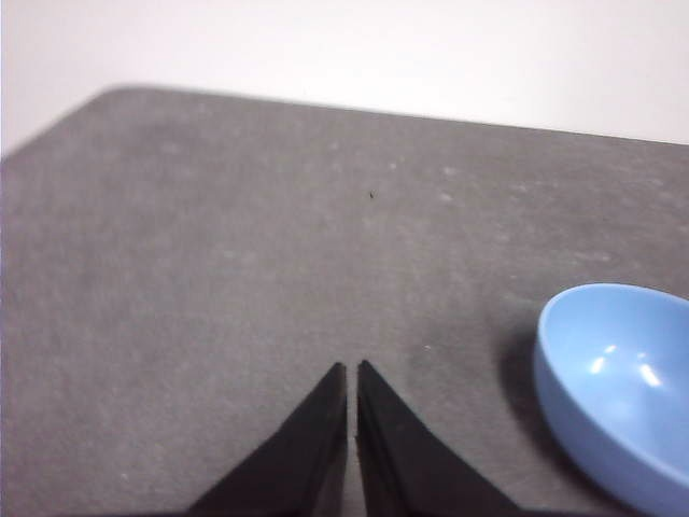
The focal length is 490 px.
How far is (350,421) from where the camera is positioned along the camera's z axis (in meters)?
0.25

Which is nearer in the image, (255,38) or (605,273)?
(605,273)

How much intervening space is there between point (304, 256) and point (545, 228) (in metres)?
0.24

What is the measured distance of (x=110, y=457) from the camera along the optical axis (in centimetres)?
22.0

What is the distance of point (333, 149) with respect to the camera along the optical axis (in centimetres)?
55.8

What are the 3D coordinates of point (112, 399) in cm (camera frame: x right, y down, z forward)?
(-11.9, 7.0, 24.4)

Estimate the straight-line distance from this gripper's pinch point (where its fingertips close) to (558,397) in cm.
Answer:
14.3

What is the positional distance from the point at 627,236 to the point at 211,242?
0.38m

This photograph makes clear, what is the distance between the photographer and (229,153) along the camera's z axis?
514mm

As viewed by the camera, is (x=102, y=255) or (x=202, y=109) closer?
(x=102, y=255)

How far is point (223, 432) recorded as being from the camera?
23.7 centimetres

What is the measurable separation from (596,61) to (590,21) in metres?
0.06

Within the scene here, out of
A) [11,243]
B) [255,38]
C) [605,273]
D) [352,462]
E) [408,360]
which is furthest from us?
[255,38]

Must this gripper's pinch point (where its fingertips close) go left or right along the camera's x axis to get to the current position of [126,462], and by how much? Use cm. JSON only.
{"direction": "left", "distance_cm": 10.2}

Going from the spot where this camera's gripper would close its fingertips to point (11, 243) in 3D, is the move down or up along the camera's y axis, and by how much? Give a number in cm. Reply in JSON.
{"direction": "up", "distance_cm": 4.0}

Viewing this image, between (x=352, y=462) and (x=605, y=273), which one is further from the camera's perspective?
(x=605, y=273)

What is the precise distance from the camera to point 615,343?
29.5cm

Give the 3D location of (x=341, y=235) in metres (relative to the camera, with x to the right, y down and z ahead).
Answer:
(-0.009, -0.020, 0.404)

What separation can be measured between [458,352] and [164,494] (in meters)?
0.18

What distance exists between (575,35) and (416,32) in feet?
0.69

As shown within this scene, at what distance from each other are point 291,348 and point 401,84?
501 mm

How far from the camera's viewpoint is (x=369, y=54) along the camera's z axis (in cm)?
65.6

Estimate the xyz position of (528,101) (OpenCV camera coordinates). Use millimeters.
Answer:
(250, -225, 701)

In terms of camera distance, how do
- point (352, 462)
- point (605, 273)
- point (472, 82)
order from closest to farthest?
point (352, 462) → point (605, 273) → point (472, 82)

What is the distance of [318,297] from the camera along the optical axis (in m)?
0.33

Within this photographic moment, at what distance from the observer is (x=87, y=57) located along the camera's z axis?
644mm

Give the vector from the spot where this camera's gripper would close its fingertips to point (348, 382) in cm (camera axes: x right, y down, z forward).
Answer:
(-0.4, 4.0, 15.1)
